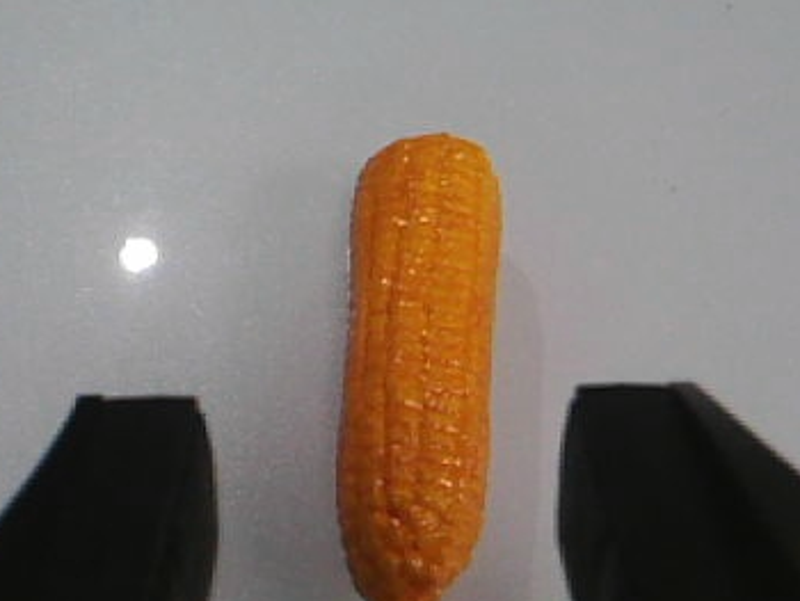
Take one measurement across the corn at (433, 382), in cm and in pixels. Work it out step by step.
True size ~ 3.6 cm
Endpoints: (346, 378), (488, 386)
Size in pixels = sqrt((488 - 346)**2 + (386 - 378)**2) = 142 px
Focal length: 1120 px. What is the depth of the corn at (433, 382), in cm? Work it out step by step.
Depth = focal length * true size / size in pixels = 1120 * 3.6 / 142 = 28.4 cm
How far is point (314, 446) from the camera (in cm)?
32.0
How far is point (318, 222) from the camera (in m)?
0.36
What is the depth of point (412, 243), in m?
0.30
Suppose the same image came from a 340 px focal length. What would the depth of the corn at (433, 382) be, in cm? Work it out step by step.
Depth = focal length * true size / size in pixels = 340 * 3.6 / 142 = 8.6 cm
